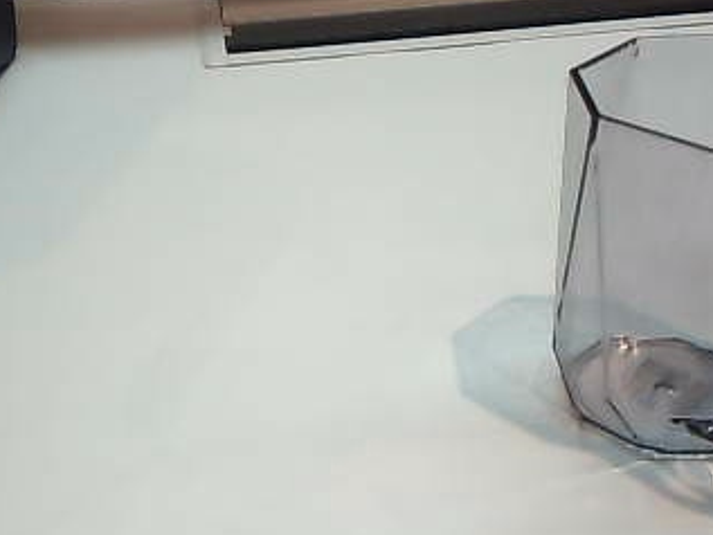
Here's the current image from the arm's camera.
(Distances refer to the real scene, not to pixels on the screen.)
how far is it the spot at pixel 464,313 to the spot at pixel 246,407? approximately 0.091 meters
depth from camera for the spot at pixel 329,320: approximately 0.366 meters
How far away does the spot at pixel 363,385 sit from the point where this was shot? approximately 0.335 meters
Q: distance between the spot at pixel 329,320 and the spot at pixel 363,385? approximately 0.039 meters
